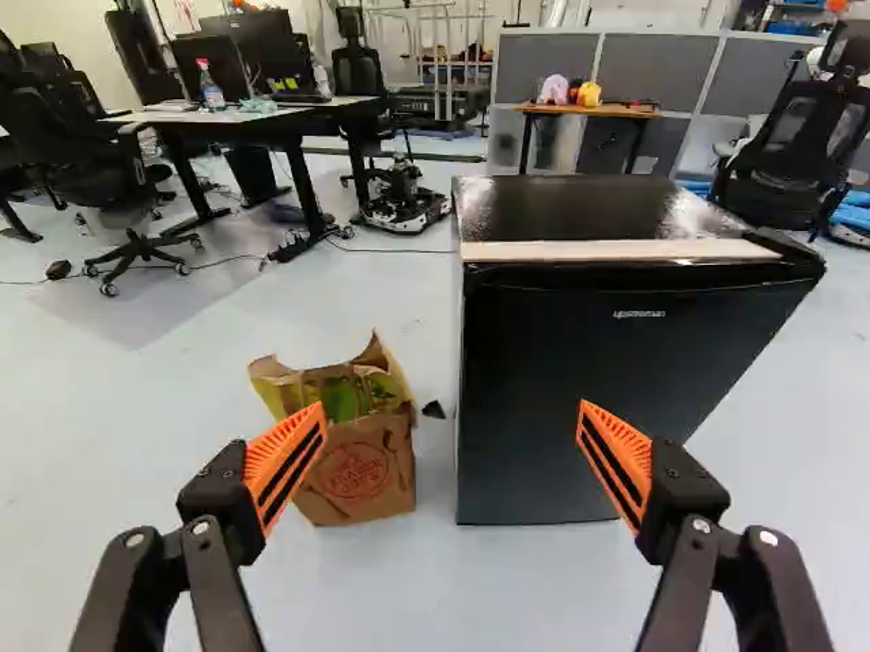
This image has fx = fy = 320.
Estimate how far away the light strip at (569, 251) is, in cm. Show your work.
Real span ≈ 41.4 cm
Edges: (460, 253), (767, 248)
Span in the image = √((767 - 460)² + (253 - 248)²) = 307 px
Depth = focal length × real span / span in the image = 320 × 41.4 / 307 = 43.2 cm
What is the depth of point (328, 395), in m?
1.001
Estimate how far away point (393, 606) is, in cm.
74.7
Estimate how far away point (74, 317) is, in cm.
159.7
